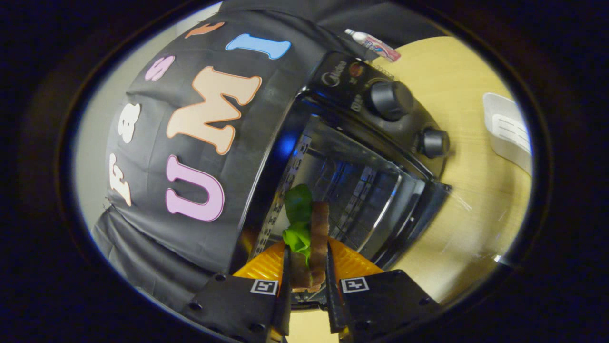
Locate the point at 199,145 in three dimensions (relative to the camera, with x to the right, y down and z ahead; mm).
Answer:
(-404, -140, 464)

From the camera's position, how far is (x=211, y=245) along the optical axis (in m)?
0.592

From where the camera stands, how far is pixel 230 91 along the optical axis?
44.0 cm

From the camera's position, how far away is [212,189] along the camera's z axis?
533 mm

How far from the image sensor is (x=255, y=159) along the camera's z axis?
546 millimetres

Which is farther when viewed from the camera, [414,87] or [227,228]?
[227,228]

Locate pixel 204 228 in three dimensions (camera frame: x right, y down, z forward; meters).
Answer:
(-0.476, 0.269, 0.568)

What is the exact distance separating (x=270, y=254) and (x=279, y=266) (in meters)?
0.018

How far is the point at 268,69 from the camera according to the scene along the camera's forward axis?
0.451 metres

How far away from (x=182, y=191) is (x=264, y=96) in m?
0.548

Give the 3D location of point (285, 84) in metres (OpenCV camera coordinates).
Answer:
(-0.087, -0.409, 0.490)

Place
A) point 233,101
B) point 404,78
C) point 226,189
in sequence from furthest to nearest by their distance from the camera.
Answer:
point 226,189, point 233,101, point 404,78

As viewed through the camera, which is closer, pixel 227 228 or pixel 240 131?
pixel 240 131

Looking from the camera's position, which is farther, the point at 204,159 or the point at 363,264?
the point at 204,159

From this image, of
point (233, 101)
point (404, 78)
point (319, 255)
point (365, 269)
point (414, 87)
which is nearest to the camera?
point (365, 269)

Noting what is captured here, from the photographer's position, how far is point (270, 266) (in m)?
0.085

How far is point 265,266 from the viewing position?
0.084 m

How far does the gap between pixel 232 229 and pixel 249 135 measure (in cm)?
46.4

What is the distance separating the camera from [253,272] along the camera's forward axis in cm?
7.6

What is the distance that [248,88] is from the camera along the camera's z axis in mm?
458

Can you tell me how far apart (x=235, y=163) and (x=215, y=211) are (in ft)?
0.854

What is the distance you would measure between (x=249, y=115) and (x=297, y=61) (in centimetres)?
33.7

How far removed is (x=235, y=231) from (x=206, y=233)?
15.5cm
